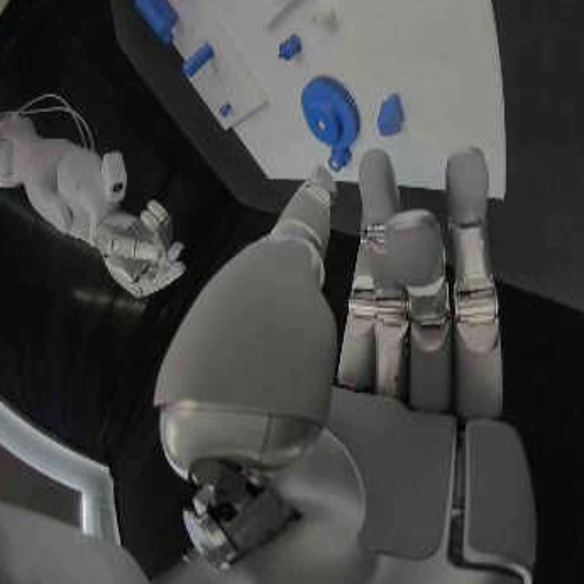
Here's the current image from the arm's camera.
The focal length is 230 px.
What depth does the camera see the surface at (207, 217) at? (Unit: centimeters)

148.3 centimeters.

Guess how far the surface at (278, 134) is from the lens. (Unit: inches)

11.3 inches.

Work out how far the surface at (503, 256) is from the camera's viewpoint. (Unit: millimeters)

175 millimeters.

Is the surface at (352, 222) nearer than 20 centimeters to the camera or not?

No.

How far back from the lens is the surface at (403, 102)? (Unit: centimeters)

13.5 centimeters.

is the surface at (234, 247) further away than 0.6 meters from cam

Yes.

